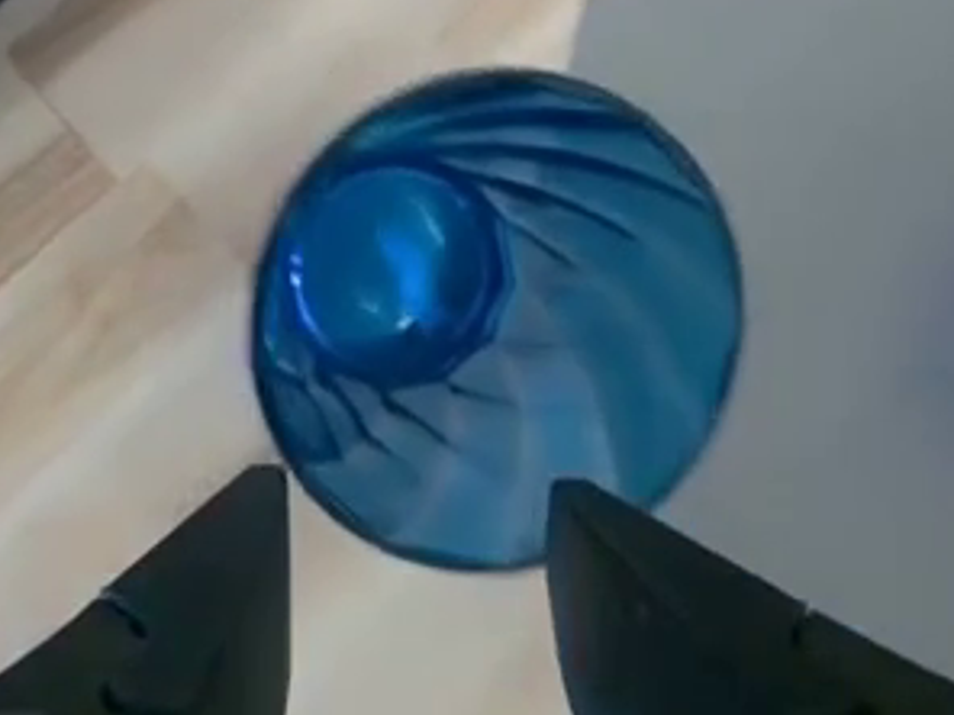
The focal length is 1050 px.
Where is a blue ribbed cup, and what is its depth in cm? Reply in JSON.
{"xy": [504, 378], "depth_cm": 18.9}
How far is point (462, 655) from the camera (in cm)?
31.4
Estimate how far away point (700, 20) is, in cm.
29.2
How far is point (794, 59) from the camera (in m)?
0.297
